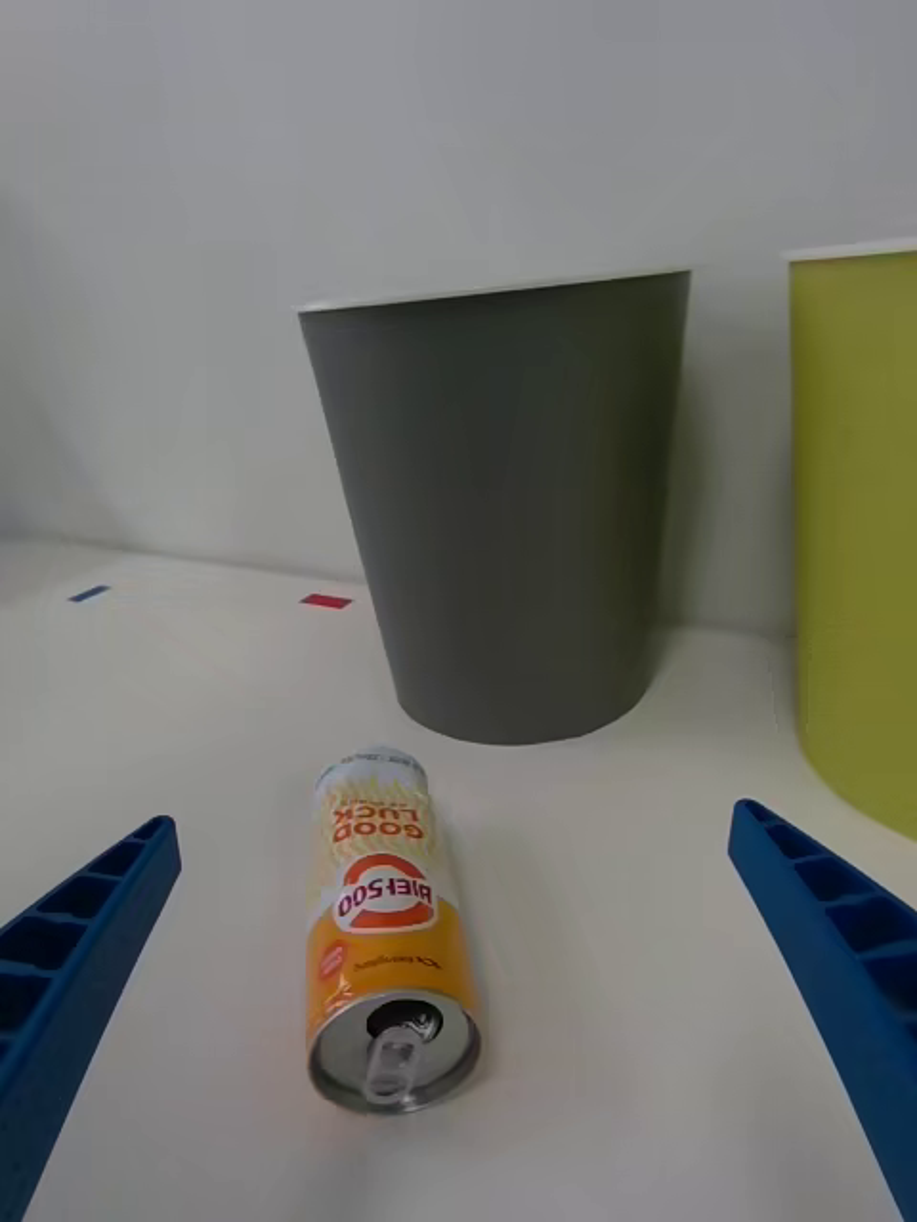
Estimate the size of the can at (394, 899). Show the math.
Physical span ≈ 13.4 cm
Endpoints: (394, 749), (394, 1112)
Apparent span = 1112 − 749 = 363 px
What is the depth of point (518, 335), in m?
0.300
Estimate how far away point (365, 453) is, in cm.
35.4
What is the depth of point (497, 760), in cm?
39.2
